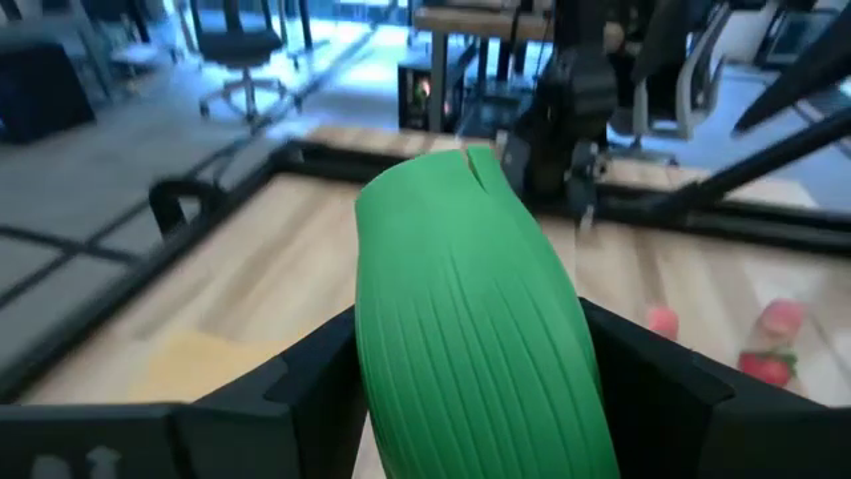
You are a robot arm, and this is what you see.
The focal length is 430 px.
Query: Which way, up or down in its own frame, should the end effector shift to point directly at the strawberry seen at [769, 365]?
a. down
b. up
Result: a
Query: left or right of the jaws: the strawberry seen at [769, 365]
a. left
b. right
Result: b
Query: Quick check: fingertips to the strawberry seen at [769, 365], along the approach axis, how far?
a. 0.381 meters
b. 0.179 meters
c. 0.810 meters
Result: b
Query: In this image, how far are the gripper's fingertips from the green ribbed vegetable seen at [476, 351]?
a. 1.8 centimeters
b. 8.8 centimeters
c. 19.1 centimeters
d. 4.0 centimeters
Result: d
